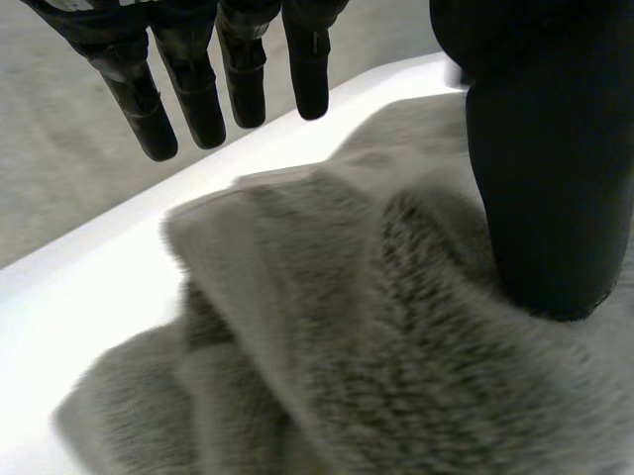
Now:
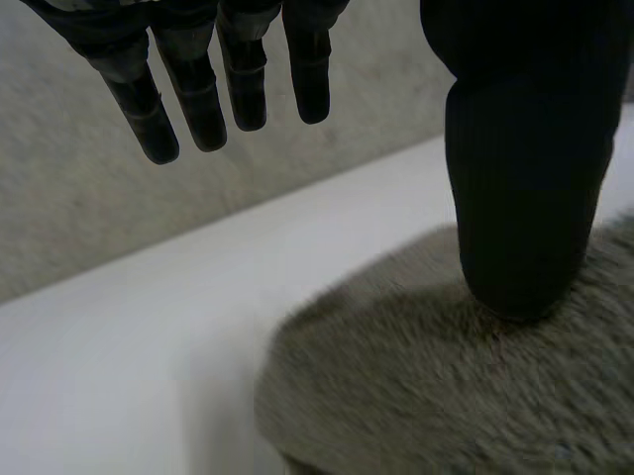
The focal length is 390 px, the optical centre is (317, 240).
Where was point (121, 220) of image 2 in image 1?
out of view
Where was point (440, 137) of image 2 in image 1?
hidden
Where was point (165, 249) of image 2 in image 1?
[10, 274]
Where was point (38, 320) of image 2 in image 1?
out of view
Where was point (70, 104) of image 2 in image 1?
out of view
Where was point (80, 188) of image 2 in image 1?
out of view
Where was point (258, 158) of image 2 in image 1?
[110, 148]
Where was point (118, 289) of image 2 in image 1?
out of view
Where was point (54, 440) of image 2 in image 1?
out of view
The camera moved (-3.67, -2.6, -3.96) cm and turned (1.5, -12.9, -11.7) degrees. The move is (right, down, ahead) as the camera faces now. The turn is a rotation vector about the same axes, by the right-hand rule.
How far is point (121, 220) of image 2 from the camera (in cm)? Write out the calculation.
Match in image 1: out of view, so can't triangulate
Depth ≈ 59.1 cm
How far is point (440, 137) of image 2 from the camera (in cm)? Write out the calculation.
Match in image 1: hidden, so can't triangulate
Depth ≈ 80.1 cm
